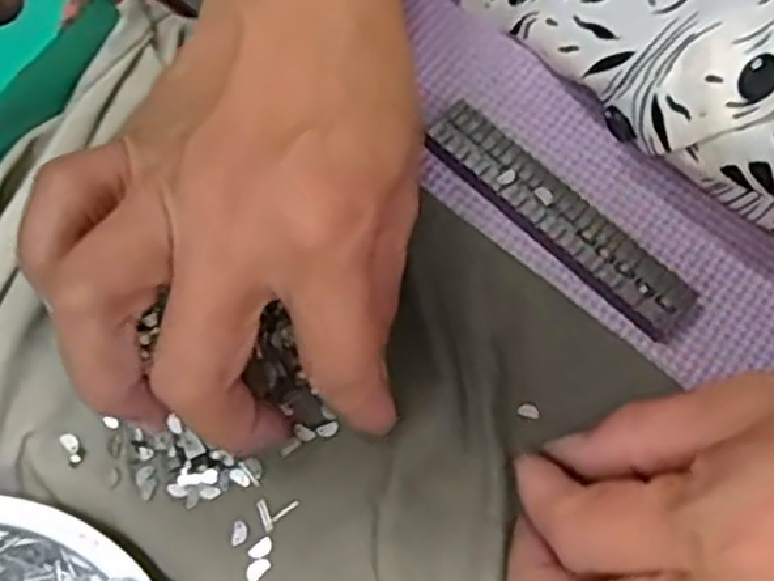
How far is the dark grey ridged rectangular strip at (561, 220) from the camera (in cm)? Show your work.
Endpoints: (437, 118), (682, 322)
True span ≈ 10.2 cm
Span in the image = √((682 - 437)² + (322 - 118)²) = 319 px
Focal length ≈ 890 px
Distance = focal length × true span / span in the image = 890 × 10.2 / 319 = 28.5 cm
